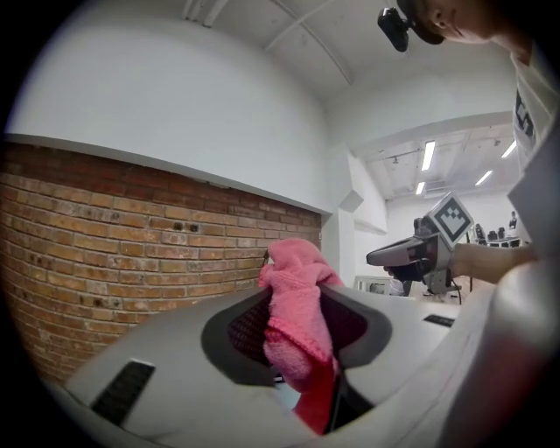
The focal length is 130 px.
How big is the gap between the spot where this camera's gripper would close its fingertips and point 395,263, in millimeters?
188

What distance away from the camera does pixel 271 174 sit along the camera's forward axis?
716 millimetres

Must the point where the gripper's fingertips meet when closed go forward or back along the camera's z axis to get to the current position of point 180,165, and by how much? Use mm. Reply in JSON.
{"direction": "forward", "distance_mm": 291}

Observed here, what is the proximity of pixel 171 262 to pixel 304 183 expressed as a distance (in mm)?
912

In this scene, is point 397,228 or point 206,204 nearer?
point 206,204

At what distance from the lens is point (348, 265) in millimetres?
1190

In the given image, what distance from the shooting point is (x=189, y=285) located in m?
0.474

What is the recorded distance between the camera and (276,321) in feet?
0.248

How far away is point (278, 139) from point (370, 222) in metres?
2.363

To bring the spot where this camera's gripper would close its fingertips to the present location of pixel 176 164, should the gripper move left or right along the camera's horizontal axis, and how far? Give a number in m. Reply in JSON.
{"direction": "left", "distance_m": 0.425}

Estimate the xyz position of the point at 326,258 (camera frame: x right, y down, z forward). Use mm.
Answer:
(370, 356, 1165)

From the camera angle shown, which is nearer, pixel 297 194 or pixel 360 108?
pixel 297 194

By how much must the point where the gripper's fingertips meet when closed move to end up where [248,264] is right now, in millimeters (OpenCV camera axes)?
(-224, 197, 590)

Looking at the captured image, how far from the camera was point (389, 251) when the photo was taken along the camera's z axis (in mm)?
185

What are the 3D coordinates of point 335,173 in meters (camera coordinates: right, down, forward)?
(0.473, -0.451, 1.199)

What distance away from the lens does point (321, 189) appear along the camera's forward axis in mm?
1097

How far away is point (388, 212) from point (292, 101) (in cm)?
574.1

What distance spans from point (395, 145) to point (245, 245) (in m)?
1.659

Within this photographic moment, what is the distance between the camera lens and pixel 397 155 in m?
2.219

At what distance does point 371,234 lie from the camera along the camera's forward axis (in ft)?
9.509

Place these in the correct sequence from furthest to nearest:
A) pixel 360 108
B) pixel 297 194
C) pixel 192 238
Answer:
pixel 360 108, pixel 297 194, pixel 192 238

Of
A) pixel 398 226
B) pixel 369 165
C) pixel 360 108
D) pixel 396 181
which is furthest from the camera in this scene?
pixel 398 226

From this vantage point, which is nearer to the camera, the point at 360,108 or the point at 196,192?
the point at 196,192

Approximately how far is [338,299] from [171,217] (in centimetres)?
65.9

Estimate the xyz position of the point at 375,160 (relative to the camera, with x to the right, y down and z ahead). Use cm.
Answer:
(209.2, -140.2, 260.4)

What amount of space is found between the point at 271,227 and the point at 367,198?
237.8cm

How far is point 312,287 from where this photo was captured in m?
0.087
